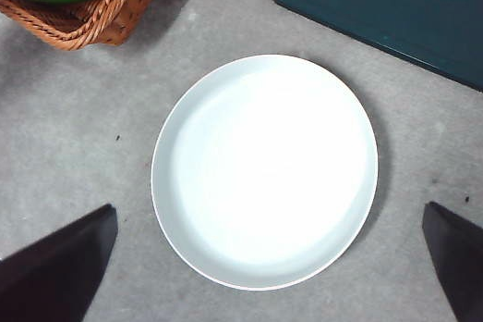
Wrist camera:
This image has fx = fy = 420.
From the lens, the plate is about 341 mm away.
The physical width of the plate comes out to 184 mm.
